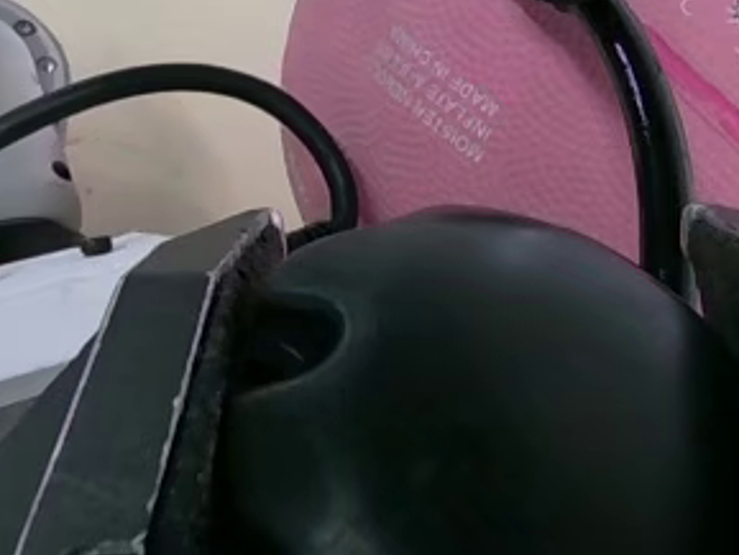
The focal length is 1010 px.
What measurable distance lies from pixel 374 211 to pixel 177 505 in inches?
5.52

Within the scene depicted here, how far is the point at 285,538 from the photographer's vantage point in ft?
0.22

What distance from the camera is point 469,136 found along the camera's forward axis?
18.2 centimetres

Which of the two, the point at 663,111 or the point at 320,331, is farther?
the point at 663,111

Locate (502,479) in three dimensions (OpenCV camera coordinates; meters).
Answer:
(0.009, 0.013, 0.067)

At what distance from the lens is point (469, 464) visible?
0.221 feet

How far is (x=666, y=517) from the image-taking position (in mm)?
68

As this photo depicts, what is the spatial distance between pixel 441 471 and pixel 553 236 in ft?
0.09

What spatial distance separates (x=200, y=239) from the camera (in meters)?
0.09

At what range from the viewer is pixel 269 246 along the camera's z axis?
0.299 feet

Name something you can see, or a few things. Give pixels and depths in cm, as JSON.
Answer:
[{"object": "black handle", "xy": [464, 469], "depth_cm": 6.7}]

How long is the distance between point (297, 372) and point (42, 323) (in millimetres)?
102

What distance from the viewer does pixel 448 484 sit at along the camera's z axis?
6.7cm

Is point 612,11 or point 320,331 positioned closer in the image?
point 320,331

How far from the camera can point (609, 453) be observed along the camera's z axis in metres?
0.07

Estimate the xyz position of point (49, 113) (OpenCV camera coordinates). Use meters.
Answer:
(-0.062, -0.032, 0.193)

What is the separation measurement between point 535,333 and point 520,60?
109 millimetres

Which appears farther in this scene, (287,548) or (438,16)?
(438,16)
